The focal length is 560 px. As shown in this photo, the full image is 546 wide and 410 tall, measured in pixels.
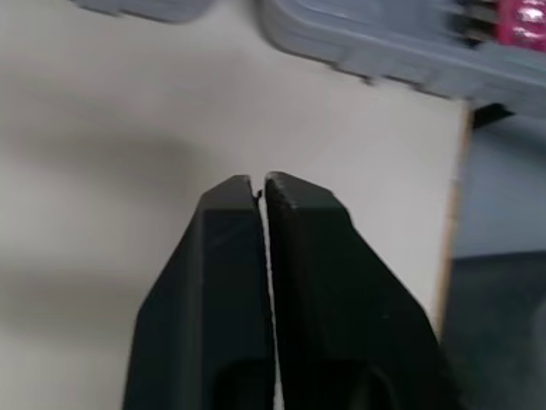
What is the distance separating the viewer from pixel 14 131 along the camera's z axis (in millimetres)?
133

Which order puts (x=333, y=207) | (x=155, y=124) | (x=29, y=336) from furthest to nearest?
(x=155, y=124)
(x=29, y=336)
(x=333, y=207)

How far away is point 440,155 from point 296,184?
80mm

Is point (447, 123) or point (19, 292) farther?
point (447, 123)

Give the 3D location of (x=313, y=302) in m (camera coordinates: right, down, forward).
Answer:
(0.004, 0.011, 0.066)

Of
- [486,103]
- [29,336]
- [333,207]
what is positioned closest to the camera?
[333,207]

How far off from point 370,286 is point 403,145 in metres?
0.094

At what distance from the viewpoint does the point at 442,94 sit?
0.163m

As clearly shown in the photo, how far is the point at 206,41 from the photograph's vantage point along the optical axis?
0.152m

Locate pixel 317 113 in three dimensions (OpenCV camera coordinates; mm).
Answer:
(12, -25, 153)

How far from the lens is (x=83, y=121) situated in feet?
0.451

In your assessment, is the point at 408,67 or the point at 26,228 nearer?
the point at 26,228

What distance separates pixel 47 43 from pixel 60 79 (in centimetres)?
1.2

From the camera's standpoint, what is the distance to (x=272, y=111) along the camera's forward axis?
0.493 ft

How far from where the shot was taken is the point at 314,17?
0.468ft

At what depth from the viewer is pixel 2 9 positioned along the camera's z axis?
0.462 ft

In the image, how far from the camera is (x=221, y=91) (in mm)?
148

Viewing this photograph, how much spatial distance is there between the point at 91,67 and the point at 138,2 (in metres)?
0.022

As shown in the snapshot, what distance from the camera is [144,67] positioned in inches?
5.73

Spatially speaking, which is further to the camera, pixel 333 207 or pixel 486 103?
pixel 486 103

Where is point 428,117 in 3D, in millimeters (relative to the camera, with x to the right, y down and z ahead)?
(43, -25, 161)

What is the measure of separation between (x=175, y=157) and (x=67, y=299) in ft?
0.141

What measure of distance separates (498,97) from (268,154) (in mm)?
68
